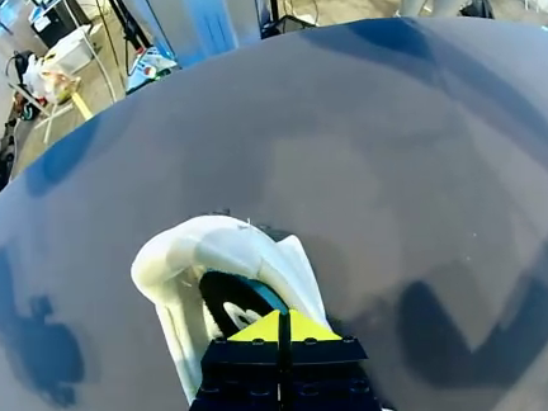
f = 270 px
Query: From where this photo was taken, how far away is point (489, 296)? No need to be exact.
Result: approximately 17 cm
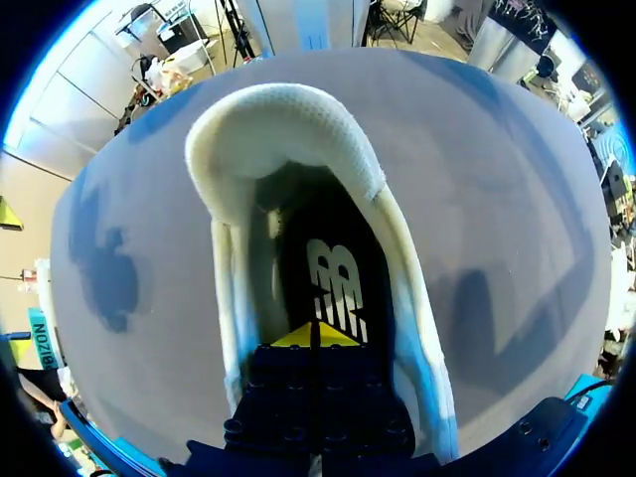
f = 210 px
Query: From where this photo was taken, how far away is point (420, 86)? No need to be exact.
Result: approximately 16 cm
